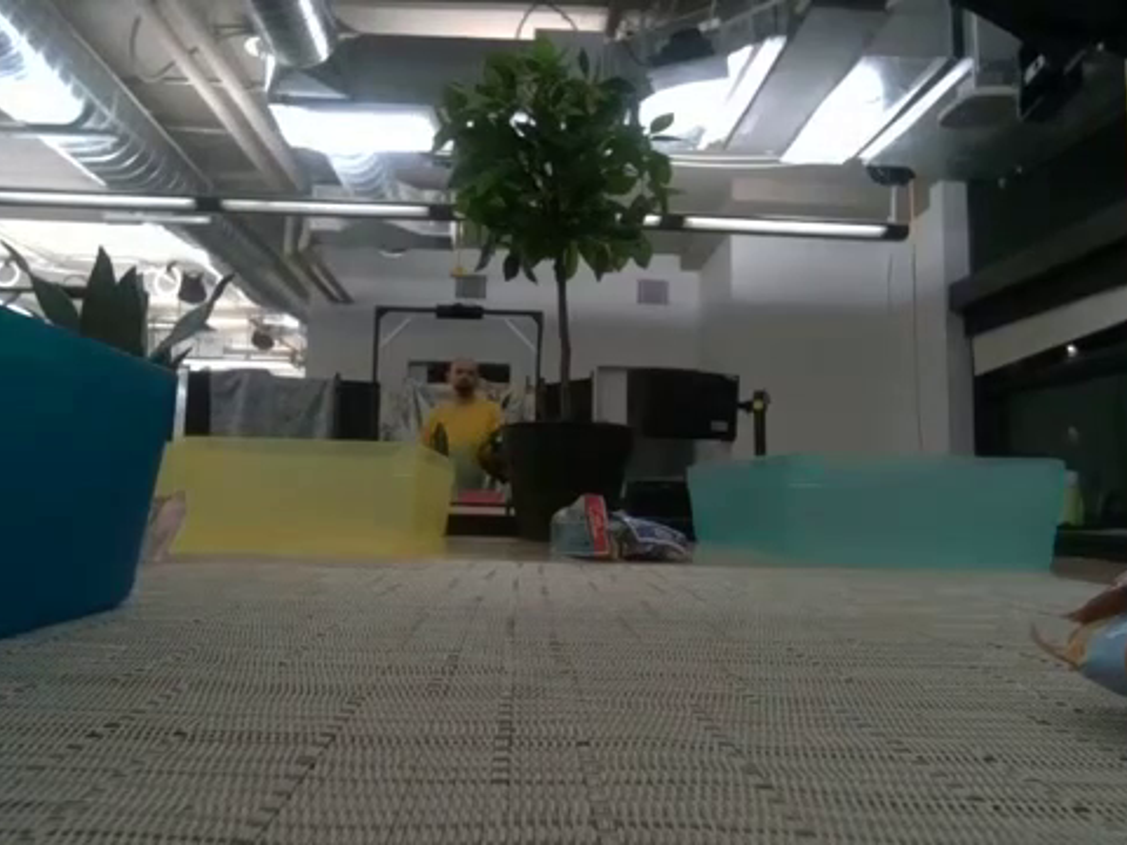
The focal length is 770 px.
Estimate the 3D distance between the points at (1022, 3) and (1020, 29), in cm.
1.9
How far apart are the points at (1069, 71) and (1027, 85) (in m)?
0.026
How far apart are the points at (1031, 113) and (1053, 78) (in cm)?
2.8
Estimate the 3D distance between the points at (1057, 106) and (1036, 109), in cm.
1.1
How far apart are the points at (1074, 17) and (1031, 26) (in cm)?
2.3
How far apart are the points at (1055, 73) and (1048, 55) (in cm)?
6.4
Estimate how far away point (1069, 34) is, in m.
0.416
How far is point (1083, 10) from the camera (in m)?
0.395
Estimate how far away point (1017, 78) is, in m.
0.496
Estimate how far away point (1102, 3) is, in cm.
38.7
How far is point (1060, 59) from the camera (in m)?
0.431
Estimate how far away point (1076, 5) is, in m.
0.394
